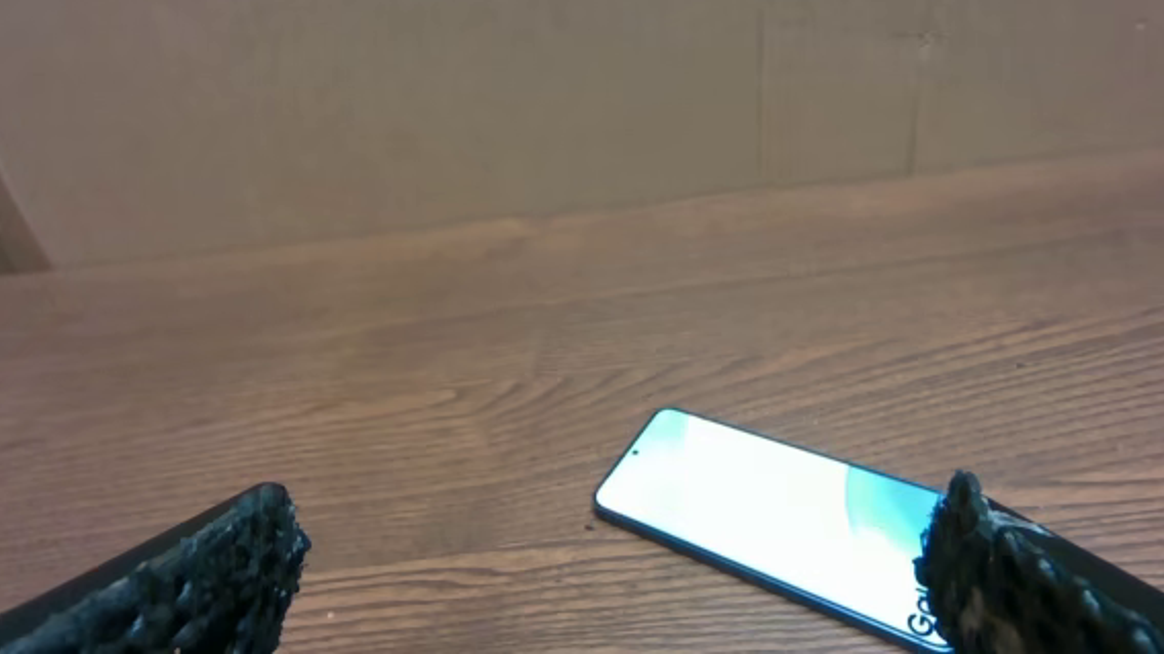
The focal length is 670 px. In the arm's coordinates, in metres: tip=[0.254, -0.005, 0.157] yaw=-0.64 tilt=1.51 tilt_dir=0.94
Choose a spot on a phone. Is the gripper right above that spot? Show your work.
Phone: at (802, 521)
Spot straight below the gripper: below the picture
Offset right in the picture ≈ 0.065 m
Offset up in the picture ≈ 0.135 m
Picture right, in the arm's axes = (cos(yaw), sin(yaw)) = (cos(-0.64), sin(-0.64)) = (0.802, -0.597)
Picture up, in the arm's axes = (-sin(yaw), cos(yaw)) = (0.597, 0.802)
Move = offset right * picture right + offset up * picture up = 0.065 * (0.802, -0.597) + 0.135 * (0.597, 0.802) = (0.133, 0.069) m
Target = tip + move = (0.254, -0.005) + (0.133, 0.069) = (0.387, 0.064) m
Length of the move = sqrt(0.133^2 + 0.069^2) = 0.150 m
Lined up (within 0.02 m)? 0.150 >= 0.02, so no
